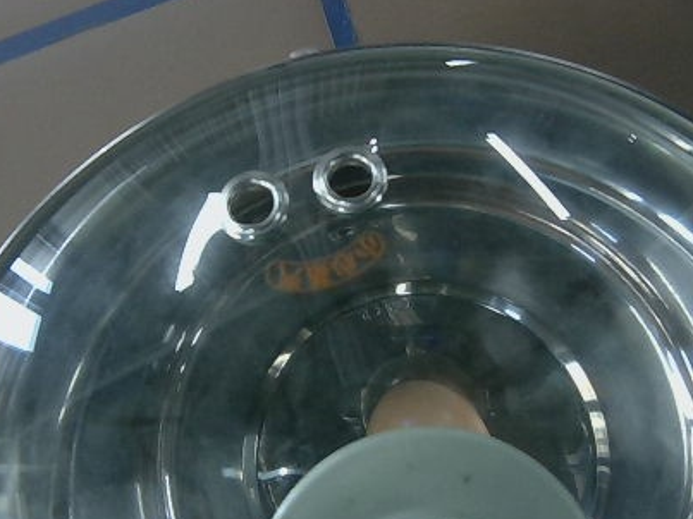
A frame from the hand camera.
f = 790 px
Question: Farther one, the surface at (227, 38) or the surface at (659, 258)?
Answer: surface at (227, 38)

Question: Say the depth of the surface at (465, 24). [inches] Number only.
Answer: 13.1

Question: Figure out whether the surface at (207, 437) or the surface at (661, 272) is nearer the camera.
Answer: surface at (661, 272)

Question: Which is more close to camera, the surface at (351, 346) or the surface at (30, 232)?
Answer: surface at (30, 232)

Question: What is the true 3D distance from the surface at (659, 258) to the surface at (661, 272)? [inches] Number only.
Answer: 0.2

